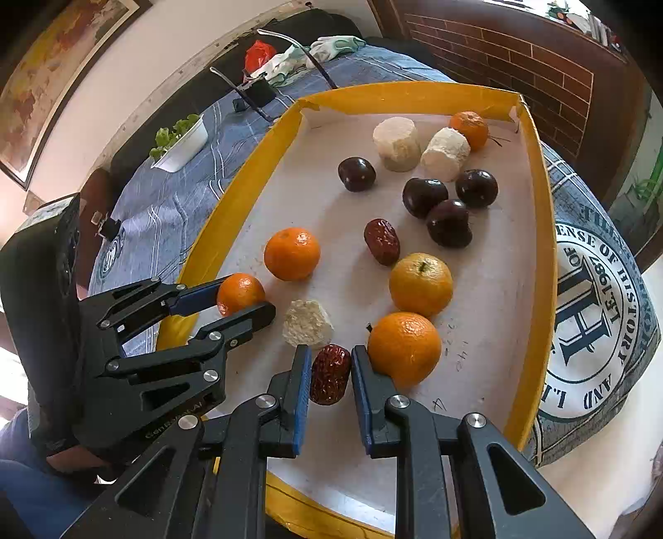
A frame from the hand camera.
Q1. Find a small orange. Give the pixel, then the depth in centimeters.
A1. x=240, y=292, 15.8 centimetres

